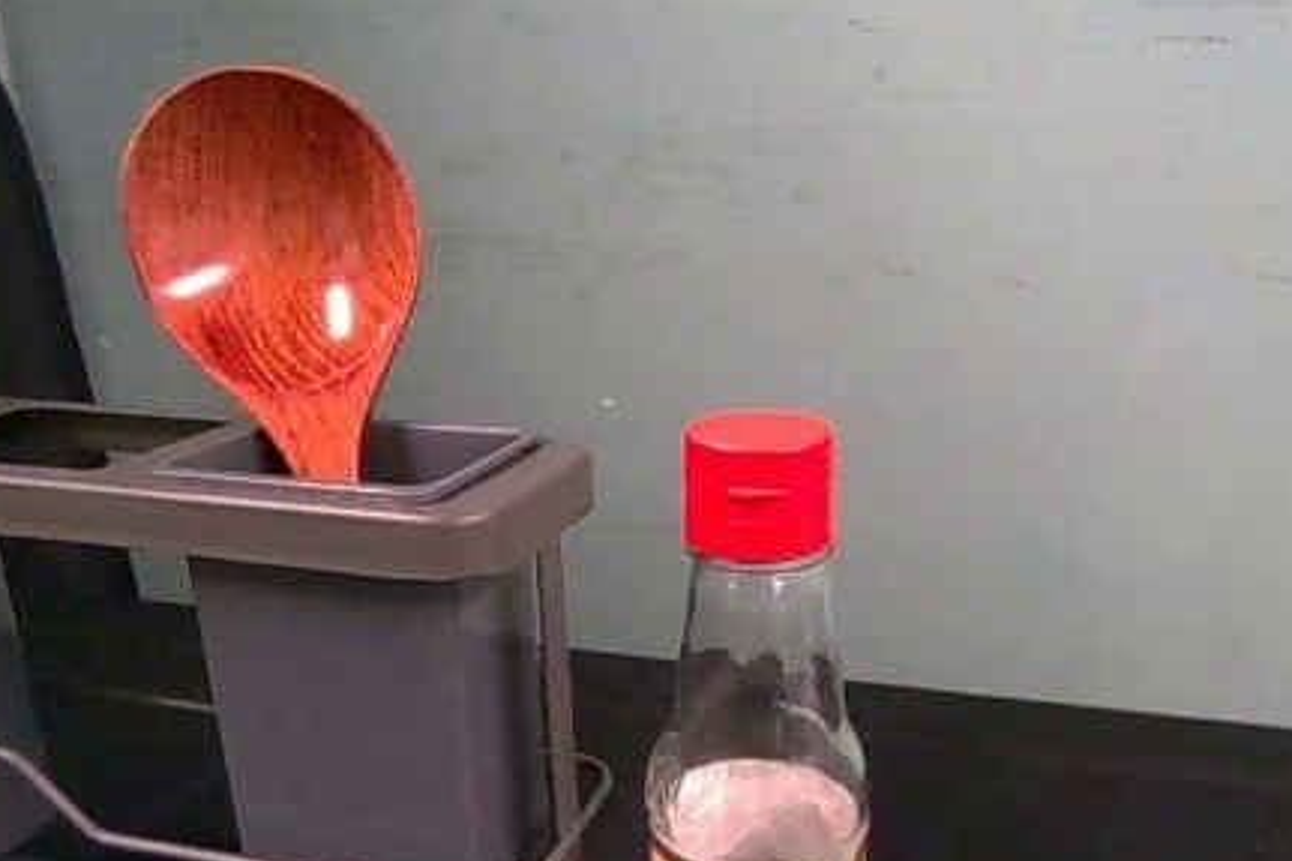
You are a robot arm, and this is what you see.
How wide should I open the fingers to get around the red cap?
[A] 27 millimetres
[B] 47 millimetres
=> [A] 27 millimetres
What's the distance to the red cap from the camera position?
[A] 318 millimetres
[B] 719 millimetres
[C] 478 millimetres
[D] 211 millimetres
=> [D] 211 millimetres
